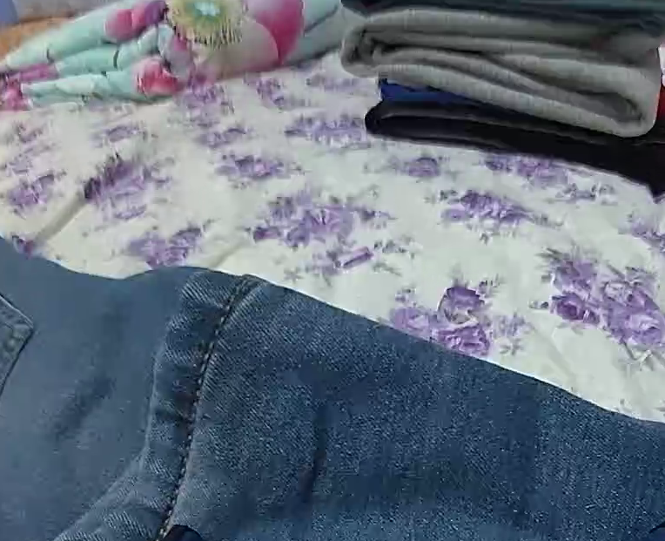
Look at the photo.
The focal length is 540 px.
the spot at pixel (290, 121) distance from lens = 43.3 centimetres
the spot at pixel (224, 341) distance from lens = 12.1 centimetres
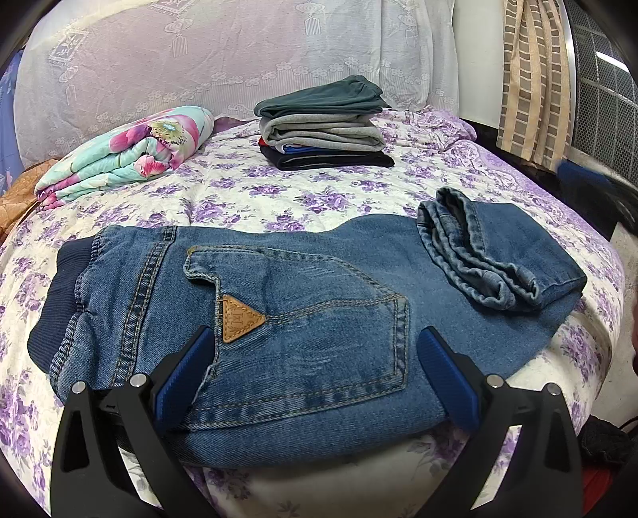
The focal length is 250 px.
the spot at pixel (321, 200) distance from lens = 29.8 centimetres
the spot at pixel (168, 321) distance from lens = 9.6 centimetres
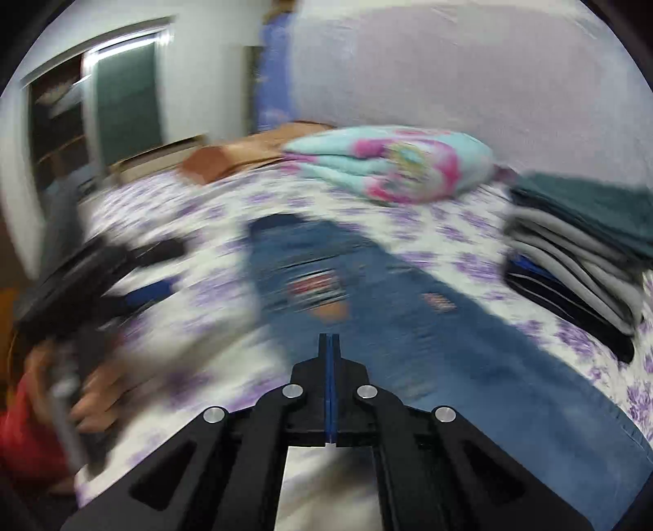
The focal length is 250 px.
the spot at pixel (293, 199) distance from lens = 42.4 centimetres
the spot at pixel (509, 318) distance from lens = 20.3 centimetres
